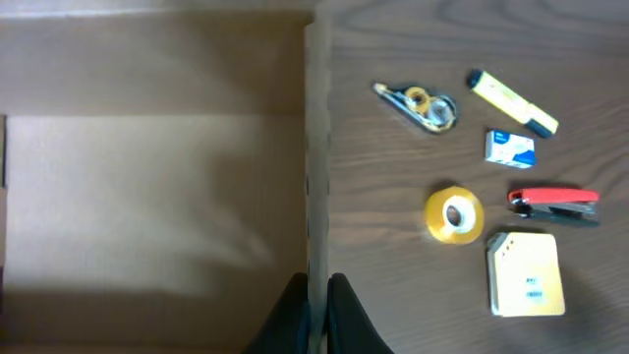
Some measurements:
Query: Tell me how far it is between the yellow spiral notebook seen at (523, 261) and the box seen at (509, 147).
Result: 11.9 cm
Query: Looking at the box seen at (509, 147), how wide is it?
Result: 3.6 cm
Query: How long is it, the box seen at (509, 147)?
Result: 5.6 cm
Query: Estimate depth: the yellow spiral notebook.
Result: 31.9 cm
